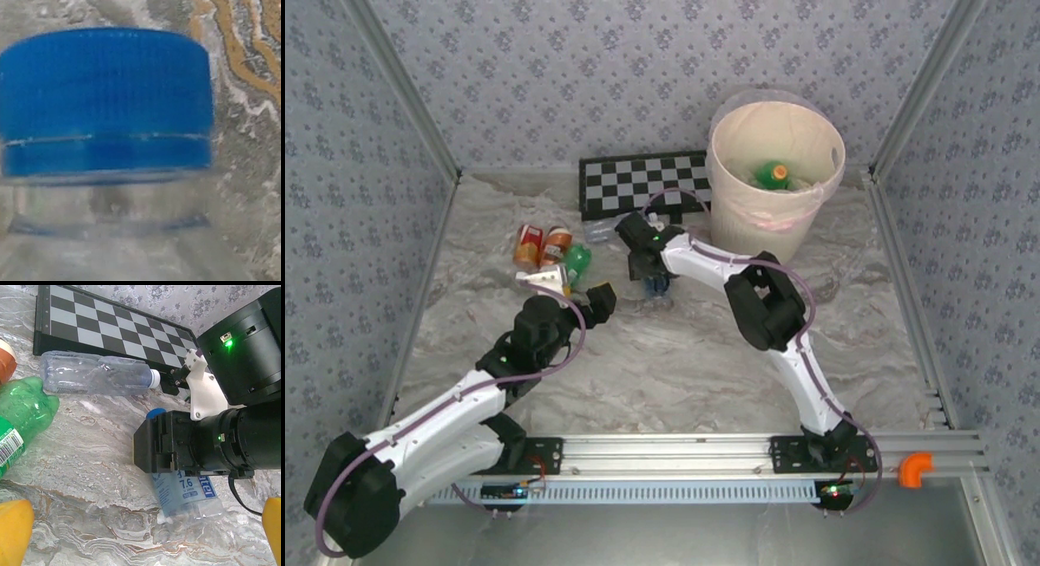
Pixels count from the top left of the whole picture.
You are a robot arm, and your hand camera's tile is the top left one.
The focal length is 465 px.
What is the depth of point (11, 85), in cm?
8.2
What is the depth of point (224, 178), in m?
0.098
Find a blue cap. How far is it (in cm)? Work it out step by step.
Pixel: (104, 102)
Opposite edges: (104, 27), (104, 183)
Size in the image = 183 - 27 = 156 px
Actual size ≈ 2.5 cm
Depth = focal length × actual size / size in the image = 465 × 2.5 / 156 = 7.5 cm
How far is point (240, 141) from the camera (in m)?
0.098
